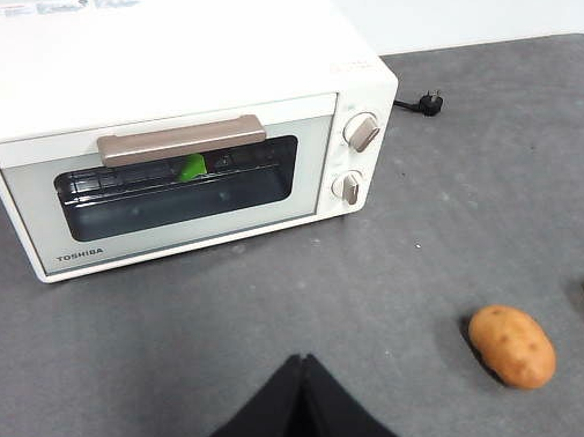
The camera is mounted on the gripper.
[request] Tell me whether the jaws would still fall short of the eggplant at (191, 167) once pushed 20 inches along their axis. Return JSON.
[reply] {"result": false}
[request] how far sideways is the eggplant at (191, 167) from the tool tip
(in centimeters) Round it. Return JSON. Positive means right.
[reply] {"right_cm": -10}
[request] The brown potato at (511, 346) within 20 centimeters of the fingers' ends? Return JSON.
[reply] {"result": false}
